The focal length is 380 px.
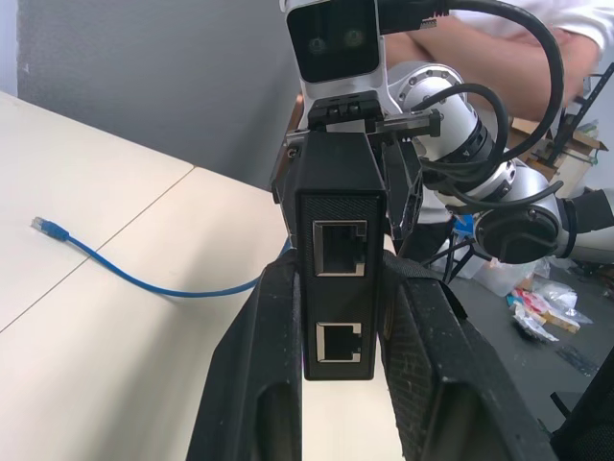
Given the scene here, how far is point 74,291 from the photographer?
0.34 m

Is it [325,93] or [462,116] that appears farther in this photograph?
[462,116]

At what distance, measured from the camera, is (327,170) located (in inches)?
3.53

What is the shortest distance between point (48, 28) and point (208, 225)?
48.9cm

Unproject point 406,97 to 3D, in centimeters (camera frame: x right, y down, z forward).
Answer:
(7.1, -9.7, 27.2)

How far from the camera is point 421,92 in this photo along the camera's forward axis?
0.876 feet

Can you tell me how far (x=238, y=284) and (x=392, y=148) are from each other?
0.962ft

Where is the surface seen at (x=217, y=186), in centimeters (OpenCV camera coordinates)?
(-14.9, -7.5, 63.1)

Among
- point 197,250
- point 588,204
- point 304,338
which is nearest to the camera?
point 304,338

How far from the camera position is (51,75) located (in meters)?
0.69

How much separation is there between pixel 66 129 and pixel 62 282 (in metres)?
0.39

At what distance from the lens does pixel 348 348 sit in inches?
3.77

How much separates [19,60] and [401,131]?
79.8cm

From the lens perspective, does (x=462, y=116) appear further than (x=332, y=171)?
Yes

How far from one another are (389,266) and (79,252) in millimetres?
387

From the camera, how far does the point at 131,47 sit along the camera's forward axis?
689 millimetres

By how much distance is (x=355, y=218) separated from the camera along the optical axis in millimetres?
83

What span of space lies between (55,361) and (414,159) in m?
0.29

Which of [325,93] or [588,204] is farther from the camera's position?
[588,204]

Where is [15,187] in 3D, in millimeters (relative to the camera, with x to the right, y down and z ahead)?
(-337, -51, 433)

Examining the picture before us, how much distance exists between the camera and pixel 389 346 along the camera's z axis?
0.267 feet

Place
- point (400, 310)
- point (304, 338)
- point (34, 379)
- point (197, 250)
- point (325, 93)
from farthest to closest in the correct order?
point (197, 250) → point (34, 379) → point (325, 93) → point (304, 338) → point (400, 310)

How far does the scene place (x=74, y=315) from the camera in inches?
12.62
